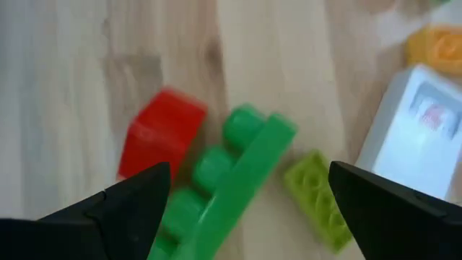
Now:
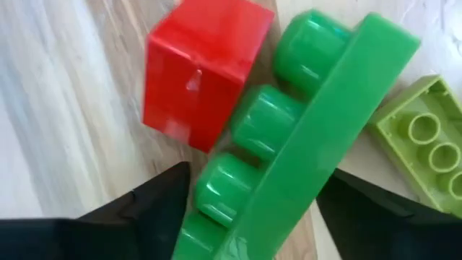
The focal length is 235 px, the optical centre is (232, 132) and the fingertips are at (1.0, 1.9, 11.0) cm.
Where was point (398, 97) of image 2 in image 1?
[299, 160]
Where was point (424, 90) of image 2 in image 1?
[310, 157]
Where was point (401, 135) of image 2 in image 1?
[298, 183]
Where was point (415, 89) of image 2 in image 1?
[307, 156]
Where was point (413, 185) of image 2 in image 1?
[310, 220]
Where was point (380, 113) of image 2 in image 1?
[288, 169]
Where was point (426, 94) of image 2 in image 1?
[312, 160]
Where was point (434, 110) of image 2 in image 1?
[318, 170]
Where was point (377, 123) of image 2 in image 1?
[284, 174]
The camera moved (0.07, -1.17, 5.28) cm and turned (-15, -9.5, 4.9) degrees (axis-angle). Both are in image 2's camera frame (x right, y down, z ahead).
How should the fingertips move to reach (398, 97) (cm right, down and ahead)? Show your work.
Same point in image 1: (299, 160)
Lens distortion: small
Without the rotation = (299, 160) rotated by (15, 9.5, -4.9) degrees = (344, 90)
Parallax in x = 344 − 398 = -54 px
Pixels from centre = 344 − 232 = 112 px
Depth = (focal length × move right − pixels from centre × move ahead) ÷ parallax = (235 × 0.07 − 112 × 5.28) ÷ (-54) = (16.45 − 591.36) ÷ (-54) = -574.91 ÷ (-54) = 10.6 cm
Right of the camera = (x − centre x) × depth ÷ focal length = (398 − 232) × 10.6 ÷ 235 = 7.5 cm
Down from the camera = (y − centre y) × depth ÷ focal length = (97 − 132) × 10.6 ÷ 235 = -1.6 cm
Offset = (right, down, depth) − fingertips = (7.5, -1.6, 10.6) − (1.0, 1.9, 11.0) = (6.5, -3.5, -0.4) cm
Between the fingers? no
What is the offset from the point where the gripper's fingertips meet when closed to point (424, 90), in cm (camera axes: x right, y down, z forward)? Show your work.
Same point in image 1: (310, 157)
Lens distortion: small
Without the rotation = (310, 157) rotated by (15, 9.5, -4.9) degrees = (357, 85)
Parallax in x = 357 − 424 = -67 px
Pixels from centre = 357 − 232 = 125 px
Depth = (focal length × move right − pixels from centre × move ahead) ÷ parallax = (235 × 0.07 − 125 × 5.28) ÷ (-67) = (16.45 − 660) ÷ (-67) = -643.55 ÷ (-67) = 9.6 cm
Right of the camera = (x − centre x) × depth ÷ focal length = (424 − 232) × 9.6 ÷ 235 = 7.8 cm
Down from the camera = (y − centre y) × depth ÷ focal length = (90 − 132) × 9.6 ÷ 235 = -1.7 cm
Offset = (right, down, depth) − fingertips = (7.8, -1.7, 9.6) − (1.0, 1.9, 11.0) = (6.8, -3.6, -1.4) cm
Between the fingers? no
